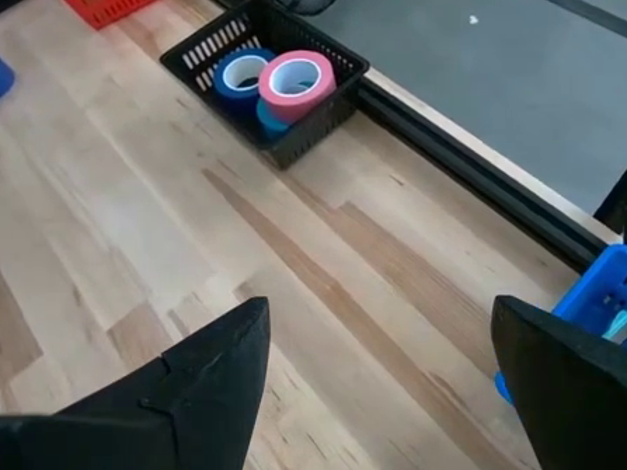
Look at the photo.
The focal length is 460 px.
Query: Up or down, and how much, to bring the fingers in line with the black bin at column 257, row 25 in the wrist camera picture?
A) 9.2 cm up
B) 9.2 cm down
Result: A
Query: Give the two-axis move, ignoring depth, that centers the gripper on the pink roll at column 298, row 82.
A) 5.1 cm left, 4.3 cm down
B) 5.1 cm right, 4.3 cm up
C) 5.1 cm right, 4.3 cm down
D) 5.1 cm left, 4.3 cm up
Result: D
Query: In the left-right direction, how far is the black bin at column 257, row 25 from the fingers?
A) 9.5 cm left
B) 9.5 cm right
Result: A
Query: How far in front of the end effector tip, along its axis, is the pink roll at column 298, row 82?
A) 31.0 cm
B) 85.2 cm
C) 141.4 cm
D) 51.4 cm
Result: A
